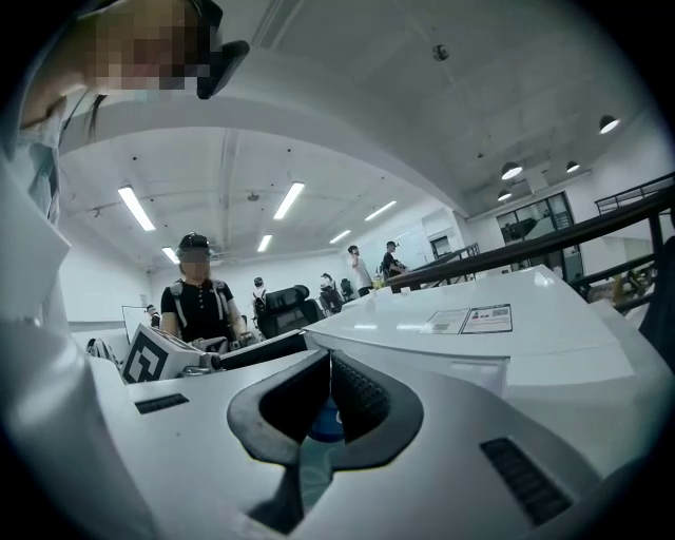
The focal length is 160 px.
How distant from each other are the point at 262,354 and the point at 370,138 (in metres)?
1.665

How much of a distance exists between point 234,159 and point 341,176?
2.453 metres

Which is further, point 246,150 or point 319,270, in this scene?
point 319,270

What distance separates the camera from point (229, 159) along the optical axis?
6.247 feet

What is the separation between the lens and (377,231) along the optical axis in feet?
17.803

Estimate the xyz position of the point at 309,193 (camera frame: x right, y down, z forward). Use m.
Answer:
(-0.708, -2.039, 3.993)

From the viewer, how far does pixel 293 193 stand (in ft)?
8.320

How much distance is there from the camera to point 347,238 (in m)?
5.882

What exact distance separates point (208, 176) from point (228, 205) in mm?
829

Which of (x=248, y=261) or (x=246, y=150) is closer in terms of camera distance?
(x=246, y=150)

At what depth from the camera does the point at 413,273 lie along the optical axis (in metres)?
0.901

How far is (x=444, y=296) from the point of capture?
0.254m

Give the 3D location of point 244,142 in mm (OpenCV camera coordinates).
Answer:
(-1450, -2006, 1916)

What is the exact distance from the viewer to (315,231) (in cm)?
594.4

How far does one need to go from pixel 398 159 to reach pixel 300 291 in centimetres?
169.7

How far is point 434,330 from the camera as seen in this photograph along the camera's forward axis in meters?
0.146

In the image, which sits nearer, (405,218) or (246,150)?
(246,150)

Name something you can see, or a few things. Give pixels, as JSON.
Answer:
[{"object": "blue cup", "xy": [324, 422]}]
